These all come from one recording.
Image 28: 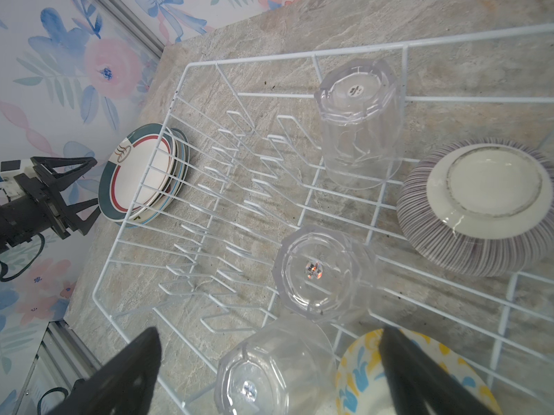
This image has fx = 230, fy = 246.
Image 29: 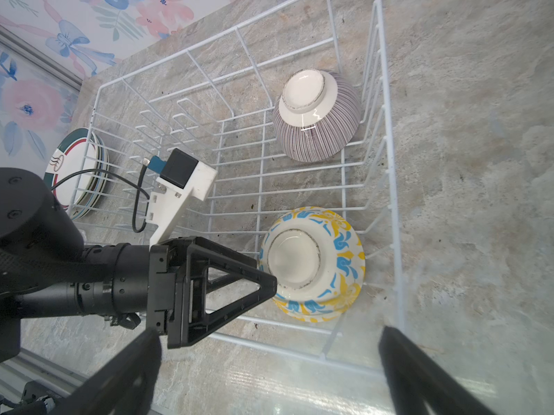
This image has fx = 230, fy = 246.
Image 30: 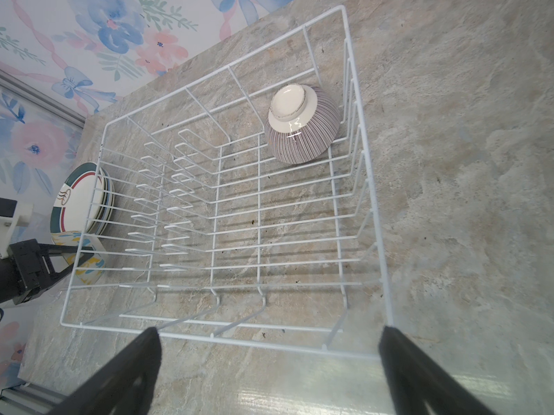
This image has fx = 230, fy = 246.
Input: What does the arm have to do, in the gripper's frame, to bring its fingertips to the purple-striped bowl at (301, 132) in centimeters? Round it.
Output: 4 centimeters right; 3 centimeters up; 25 centimeters forward
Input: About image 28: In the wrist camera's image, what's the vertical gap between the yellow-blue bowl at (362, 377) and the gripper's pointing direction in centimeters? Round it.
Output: 11 centimeters down
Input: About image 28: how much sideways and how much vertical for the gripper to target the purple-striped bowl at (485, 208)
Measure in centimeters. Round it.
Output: 15 centimeters right; 2 centimeters up
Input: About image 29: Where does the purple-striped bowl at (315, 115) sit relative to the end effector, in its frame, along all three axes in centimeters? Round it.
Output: 5 centimeters right; 6 centimeters up; 21 centimeters forward
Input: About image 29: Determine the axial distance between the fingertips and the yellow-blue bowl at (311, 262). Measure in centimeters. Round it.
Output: 10 centimeters
